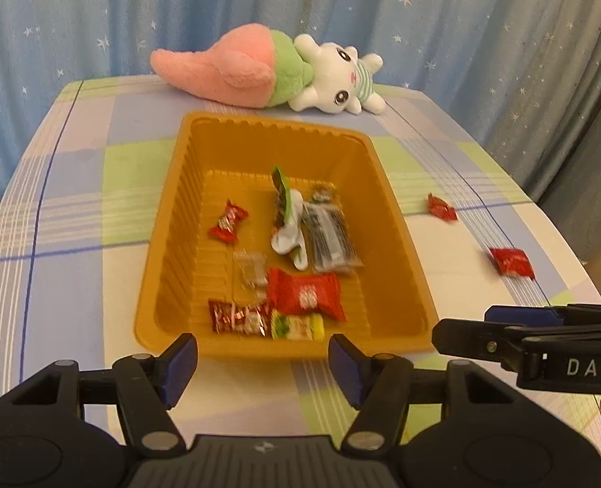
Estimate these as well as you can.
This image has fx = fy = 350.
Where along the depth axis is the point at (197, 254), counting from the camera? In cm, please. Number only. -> 31.2
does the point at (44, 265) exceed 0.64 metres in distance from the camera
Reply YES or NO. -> NO
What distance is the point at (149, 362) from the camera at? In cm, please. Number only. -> 9.3
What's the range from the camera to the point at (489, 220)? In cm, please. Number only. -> 46.5
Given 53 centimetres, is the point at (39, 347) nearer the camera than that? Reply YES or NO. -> YES
